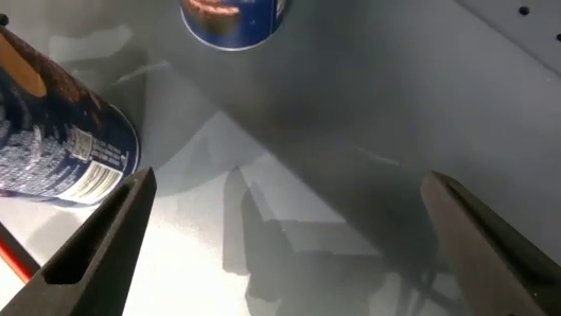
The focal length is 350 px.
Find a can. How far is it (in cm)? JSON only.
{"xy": [231, 24], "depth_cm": 20.3}
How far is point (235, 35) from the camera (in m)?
0.214
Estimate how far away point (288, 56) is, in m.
0.227
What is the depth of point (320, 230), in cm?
20.5
